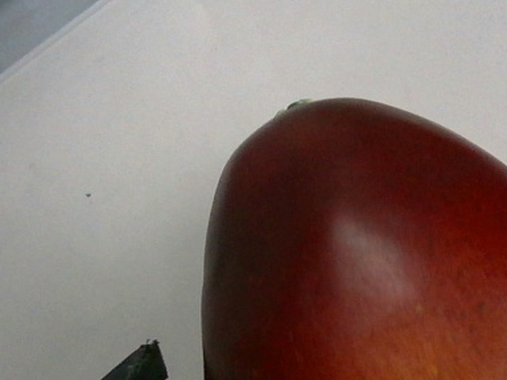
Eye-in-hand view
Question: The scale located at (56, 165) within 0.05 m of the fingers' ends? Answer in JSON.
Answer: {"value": false}

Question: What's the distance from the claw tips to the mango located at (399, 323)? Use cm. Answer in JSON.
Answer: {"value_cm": 3.7}

